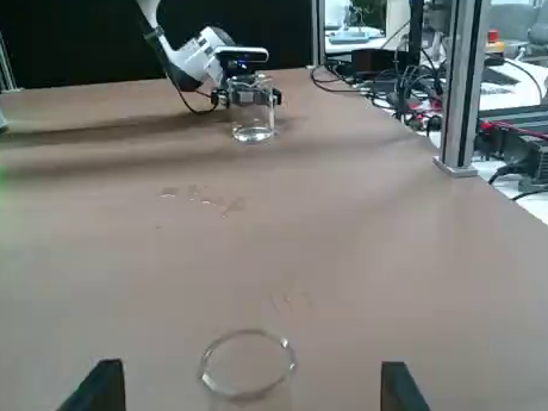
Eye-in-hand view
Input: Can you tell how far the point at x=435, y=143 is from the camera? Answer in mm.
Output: 863 mm
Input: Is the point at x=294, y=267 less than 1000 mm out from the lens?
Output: yes
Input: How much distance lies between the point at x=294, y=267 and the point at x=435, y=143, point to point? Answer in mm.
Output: 496 mm
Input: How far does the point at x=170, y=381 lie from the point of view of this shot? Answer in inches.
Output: 14.0 in
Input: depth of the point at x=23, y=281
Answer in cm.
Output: 50.3 cm
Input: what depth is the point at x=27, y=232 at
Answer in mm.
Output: 611 mm
